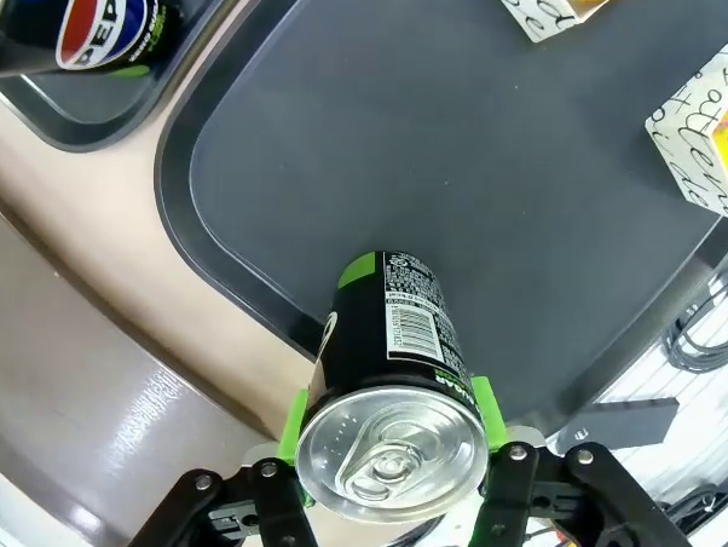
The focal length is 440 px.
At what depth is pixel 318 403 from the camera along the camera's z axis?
103 mm

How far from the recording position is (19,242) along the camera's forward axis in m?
0.22

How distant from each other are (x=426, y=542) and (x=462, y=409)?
1.537 feet

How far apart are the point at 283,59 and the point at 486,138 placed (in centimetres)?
9.9

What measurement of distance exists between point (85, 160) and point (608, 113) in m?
0.27

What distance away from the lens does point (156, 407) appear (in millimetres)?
255

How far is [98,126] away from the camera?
0.19 m

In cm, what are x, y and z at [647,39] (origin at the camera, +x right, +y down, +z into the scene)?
(14.0, -11.9, 16.3)

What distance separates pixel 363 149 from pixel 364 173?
1.1cm

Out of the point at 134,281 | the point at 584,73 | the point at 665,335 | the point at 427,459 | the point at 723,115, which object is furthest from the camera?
the point at 665,335

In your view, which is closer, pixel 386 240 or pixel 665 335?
pixel 386 240

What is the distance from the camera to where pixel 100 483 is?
297 mm

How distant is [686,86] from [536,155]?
0.10 m

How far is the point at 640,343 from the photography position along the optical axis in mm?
217

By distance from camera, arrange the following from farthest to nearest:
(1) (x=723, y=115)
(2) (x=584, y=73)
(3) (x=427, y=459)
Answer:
1. (2) (x=584, y=73)
2. (1) (x=723, y=115)
3. (3) (x=427, y=459)

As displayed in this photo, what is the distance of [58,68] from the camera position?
0.12m

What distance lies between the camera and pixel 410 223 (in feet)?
0.68

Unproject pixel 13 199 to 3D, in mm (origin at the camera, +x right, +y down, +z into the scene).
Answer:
(-219, -49, 209)

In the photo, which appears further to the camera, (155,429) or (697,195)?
(155,429)

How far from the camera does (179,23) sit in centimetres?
17.1

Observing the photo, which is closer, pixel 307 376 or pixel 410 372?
pixel 410 372

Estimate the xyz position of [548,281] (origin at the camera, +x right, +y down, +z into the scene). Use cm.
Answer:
(9.6, 0.3, 21.3)

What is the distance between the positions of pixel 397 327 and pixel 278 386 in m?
0.14
